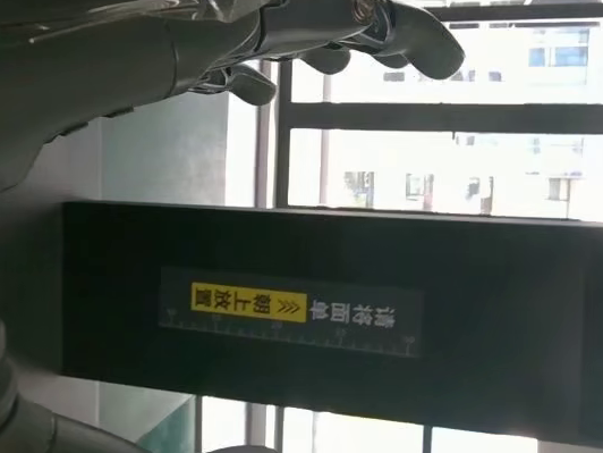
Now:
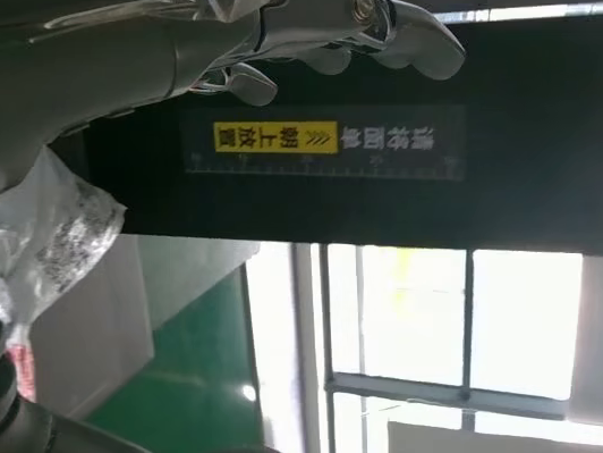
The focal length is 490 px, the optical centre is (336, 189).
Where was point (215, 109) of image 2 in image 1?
[195, 270]
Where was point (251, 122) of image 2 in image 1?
[227, 286]
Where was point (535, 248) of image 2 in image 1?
[483, 427]
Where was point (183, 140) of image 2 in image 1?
[160, 294]
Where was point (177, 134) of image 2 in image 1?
[155, 289]
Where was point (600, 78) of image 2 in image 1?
[538, 279]
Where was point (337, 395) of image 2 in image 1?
out of view
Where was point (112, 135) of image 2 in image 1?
[92, 283]
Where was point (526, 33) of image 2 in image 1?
[476, 235]
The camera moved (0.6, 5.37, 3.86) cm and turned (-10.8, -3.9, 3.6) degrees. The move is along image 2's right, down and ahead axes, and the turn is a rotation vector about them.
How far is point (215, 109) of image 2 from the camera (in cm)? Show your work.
In image 1: (195, 270)
Lens distortion: small
Without the rotation = (195, 270) rotated by (10.8, 3.9, -3.6) degrees = (235, 184)
Shift in y = 184 - 109 = 75 px
Pixels from centre = 184 - 189 = -5 px
Depth = (focal length * move down - pixels from centre * move ahead) / shift = (490 * 5.37 - (-5) * 3.86) / 75 = (2631.3 - (-19.3)) / 75 = 2650.6 / 75 = 35.3 cm
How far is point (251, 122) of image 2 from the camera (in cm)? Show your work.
In image 1: (227, 286)
Lens distortion: small
Without the rotation = (227, 286) rotated by (10.8, 3.9, -3.6) degrees = (267, 197)
Shift in y = 197 - 122 = 75 px
Pixels from centre = 197 - 189 = 8 px
Depth = (focal length * move down - pixels from centre * move ahead) / shift = (490 * 5.37 - 8 * 3.86) / 75 = (2631.3 - 30.88) / 75 = 2600.42 / 75 = 34.7 cm
